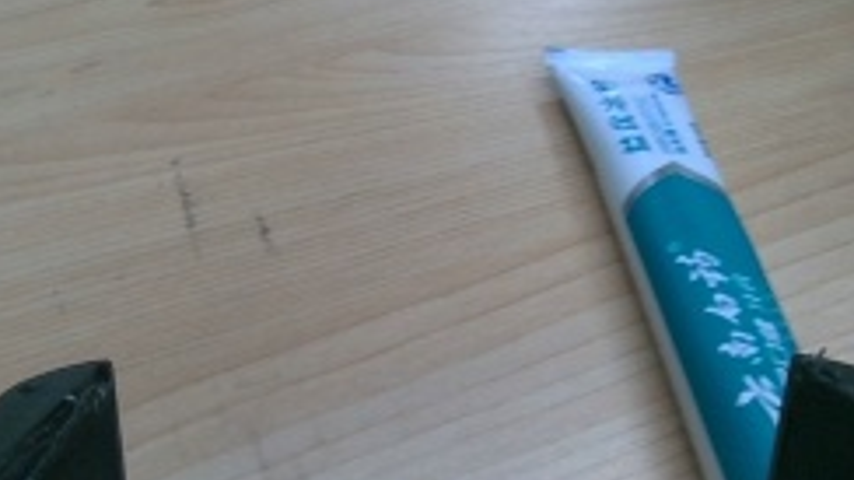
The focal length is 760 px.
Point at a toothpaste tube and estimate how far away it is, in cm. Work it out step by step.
Position in the image: (694, 289)
Edge pixels: (669, 373), (790, 328)
Span in the image = √((790 − 669)² + (373 − 328)²) = 129 px
Physical span ≈ 3.3 cm
Depth = focal length × physical span / span in the image = 760 × 3.3 / 129 = 19.4 cm
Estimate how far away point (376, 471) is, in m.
0.197
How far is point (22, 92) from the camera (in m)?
0.264
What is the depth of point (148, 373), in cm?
21.1
